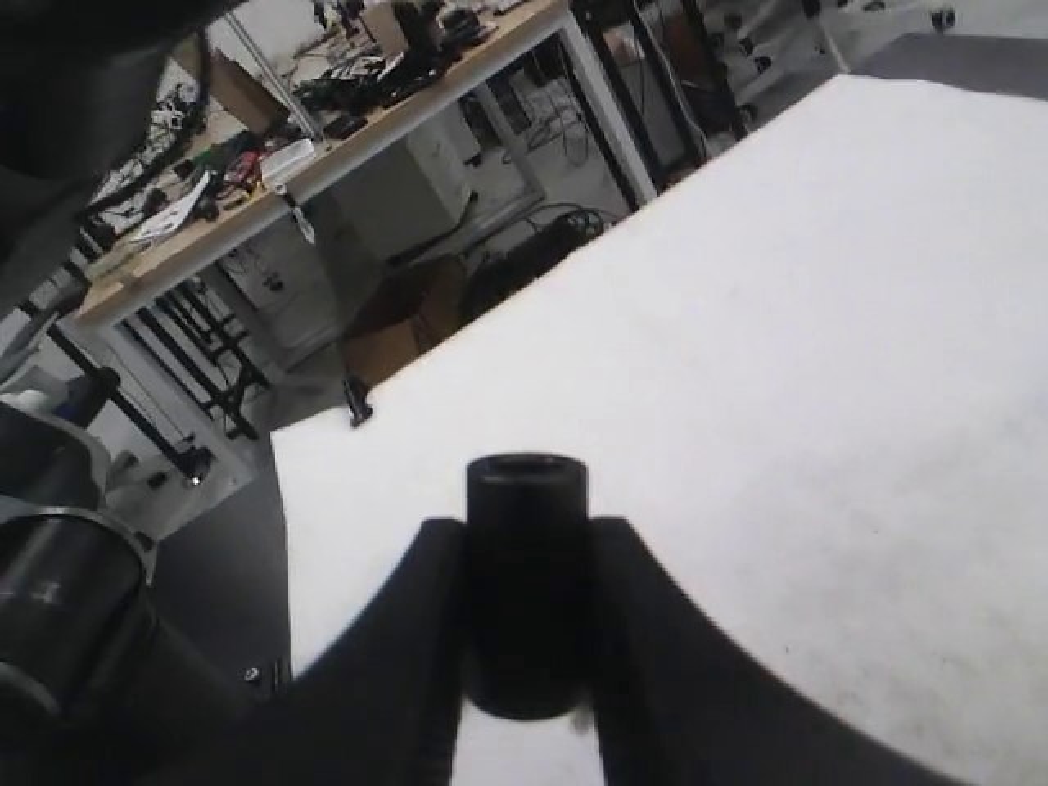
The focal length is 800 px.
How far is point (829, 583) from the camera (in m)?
0.344
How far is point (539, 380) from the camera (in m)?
0.591
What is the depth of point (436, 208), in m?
3.019
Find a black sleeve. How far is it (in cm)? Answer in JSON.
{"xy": [528, 490], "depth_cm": 10.6}
